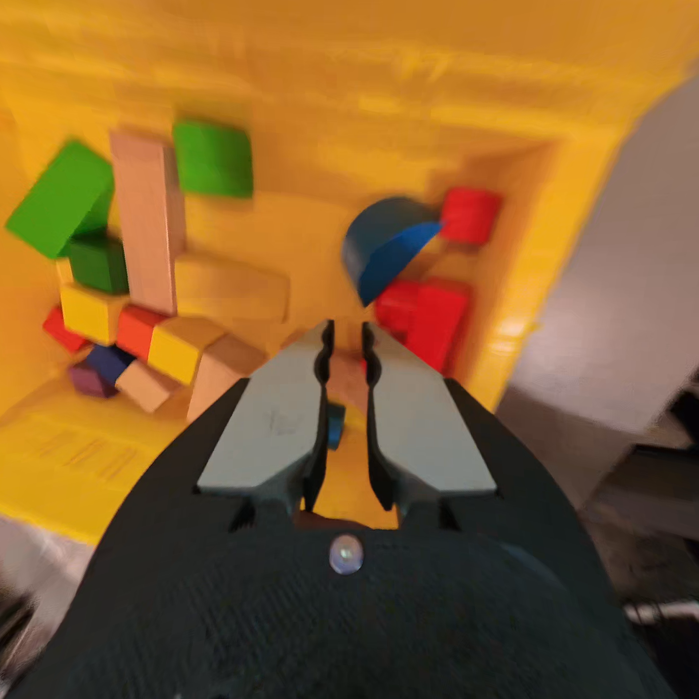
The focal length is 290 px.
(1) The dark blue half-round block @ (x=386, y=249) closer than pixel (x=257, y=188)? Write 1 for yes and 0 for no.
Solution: 1
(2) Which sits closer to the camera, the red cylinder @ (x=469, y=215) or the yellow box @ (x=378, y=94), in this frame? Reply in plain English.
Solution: In this photo, of the red cylinder @ (x=469, y=215) and the yellow box @ (x=378, y=94), the one closer to the camera is the yellow box.
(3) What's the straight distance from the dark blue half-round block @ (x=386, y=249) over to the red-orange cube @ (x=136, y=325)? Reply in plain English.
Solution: Taking depth into account, the dark blue half-round block @ (x=386, y=249) and the red-orange cube @ (x=136, y=325) are 15.5 centimetres apart.
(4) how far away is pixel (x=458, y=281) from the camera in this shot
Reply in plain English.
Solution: Pixel (x=458, y=281) is at a depth of 14.8 centimetres.
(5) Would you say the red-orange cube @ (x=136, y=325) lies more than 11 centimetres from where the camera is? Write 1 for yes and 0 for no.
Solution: 1
